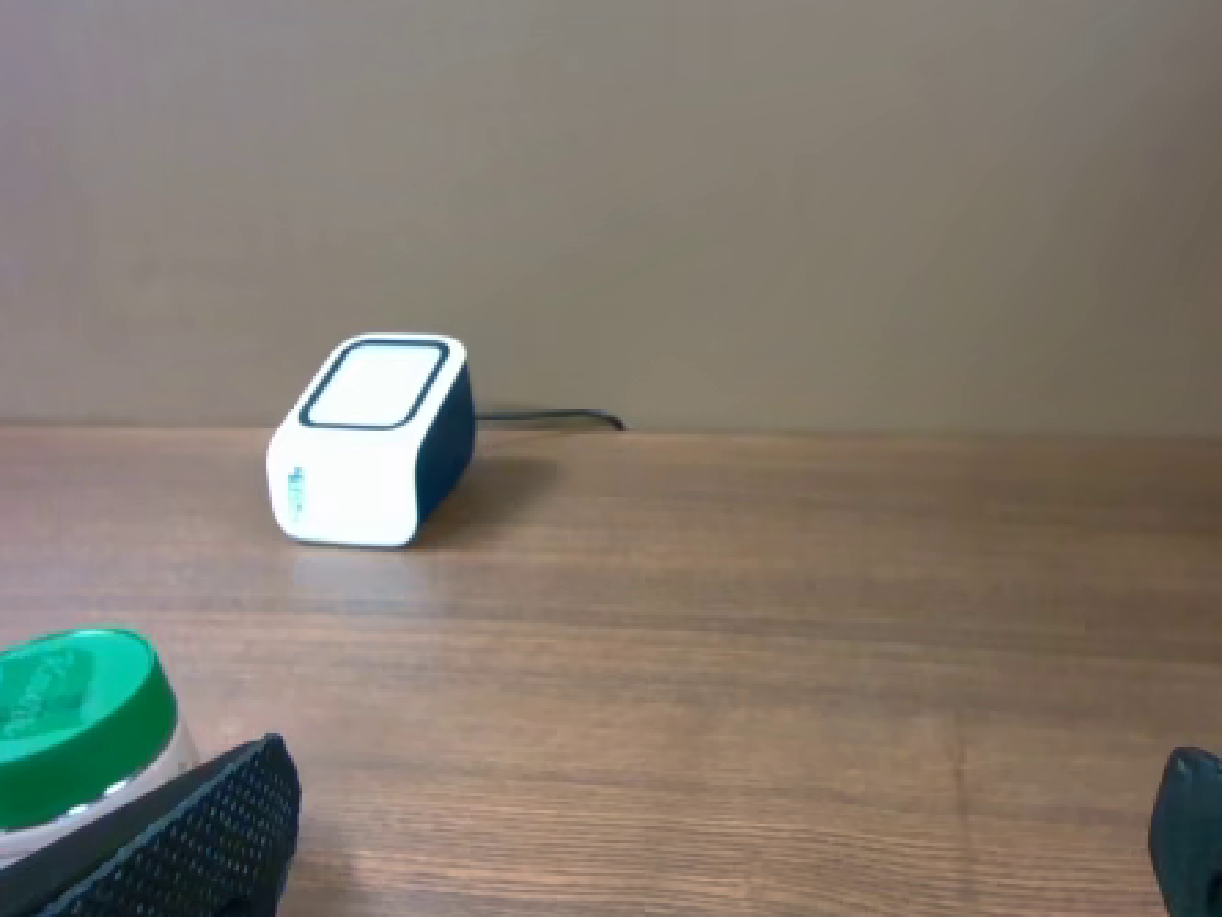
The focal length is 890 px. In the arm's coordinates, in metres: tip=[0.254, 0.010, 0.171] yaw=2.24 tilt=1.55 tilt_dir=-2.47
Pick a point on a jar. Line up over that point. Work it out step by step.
Jar: pixel (48, 737)
Going straight down, the gripper lands: below the picture
Offset right in the picture ~ -0.196 m
Offset up in the picture ~ 0.120 m
Picture right, in the arm's axes = (cos(yaw), sin(yaw)) = (cos(2.24), sin(2.24)) = (-0.620, 0.784)
Picture up, in the arm's axes = (-sin(yaw), cos(yaw)) = (-0.784, -0.620)
Move = offset right * picture right + offset up * picture up = -0.196 * (-0.620, 0.784) + 0.120 * (-0.784, -0.620) = (0.027, -0.228) m
New position = tip + move = (0.254, 0.010) + (0.027, -0.228) = (0.281, -0.218) m
Length of the move = sqrt(0.027**2 + (-0.228)**2) = 0.230 m
Lined up already (within 0.02 m)? 0.230 >= 0.02, so no
